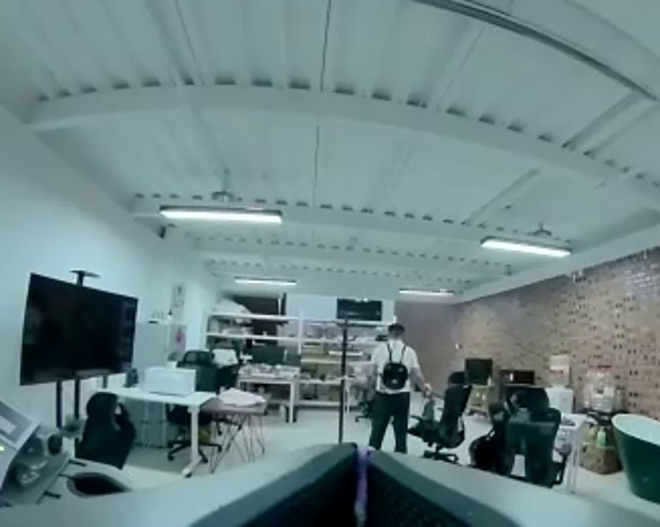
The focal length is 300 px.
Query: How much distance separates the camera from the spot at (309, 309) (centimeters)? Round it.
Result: 498
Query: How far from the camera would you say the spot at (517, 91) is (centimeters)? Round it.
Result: 156
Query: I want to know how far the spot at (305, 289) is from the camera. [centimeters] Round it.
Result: 492
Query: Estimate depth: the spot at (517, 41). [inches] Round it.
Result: 49
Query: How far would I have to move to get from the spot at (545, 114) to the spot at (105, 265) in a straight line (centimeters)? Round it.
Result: 415
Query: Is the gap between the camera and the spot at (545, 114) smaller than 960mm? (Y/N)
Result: N
